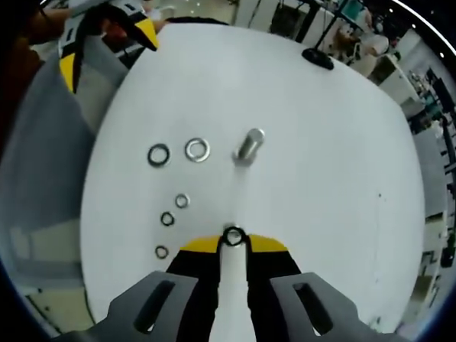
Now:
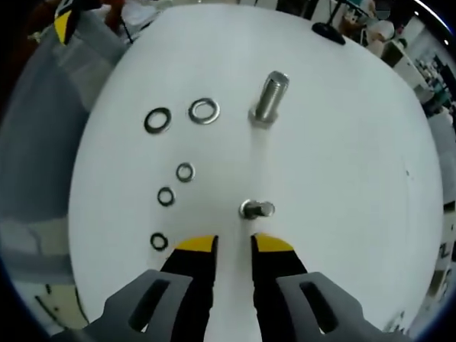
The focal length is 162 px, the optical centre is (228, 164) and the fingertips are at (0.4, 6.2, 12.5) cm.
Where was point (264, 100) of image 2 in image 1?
[245, 148]
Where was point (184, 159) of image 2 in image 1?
[181, 190]
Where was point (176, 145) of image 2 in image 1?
[174, 178]
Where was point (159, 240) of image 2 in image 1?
[161, 251]
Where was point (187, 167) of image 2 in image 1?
[183, 197]
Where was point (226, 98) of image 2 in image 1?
[215, 137]
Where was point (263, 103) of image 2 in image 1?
[244, 149]
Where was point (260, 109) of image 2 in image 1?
[242, 152]
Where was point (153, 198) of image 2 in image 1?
[156, 220]
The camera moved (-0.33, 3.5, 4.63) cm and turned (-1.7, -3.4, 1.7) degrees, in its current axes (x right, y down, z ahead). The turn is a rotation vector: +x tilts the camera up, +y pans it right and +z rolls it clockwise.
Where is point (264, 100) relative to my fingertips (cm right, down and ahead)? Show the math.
Same point in image 1: (245, 148)
Lens distortion: too large to triangulate
Estimated depth ≈ 14.1 cm
Right of the camera ≈ 3.4 cm
Down from the camera ≈ -6.0 cm
From the fingertips = (right, down, depth) - fingertips = (3.4, -6.0, 14.1) - (0.4, 6.2, 12.5) = (3.0, -12.2, 1.6) cm
Between the fingers? no
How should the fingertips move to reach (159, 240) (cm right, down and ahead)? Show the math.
Same point in image 1: (161, 251)
Lens distortion: too large to triangulate
Estimated depth ≈ 13.5 cm
Right of the camera ≈ -6.8 cm
Down from the camera ≈ 7.4 cm
From the fingertips = (right, down, depth) - fingertips = (-6.8, 7.4, 13.5) - (0.4, 6.2, 12.5) = (-7.2, 1.2, 1.0) cm
Between the fingers? no
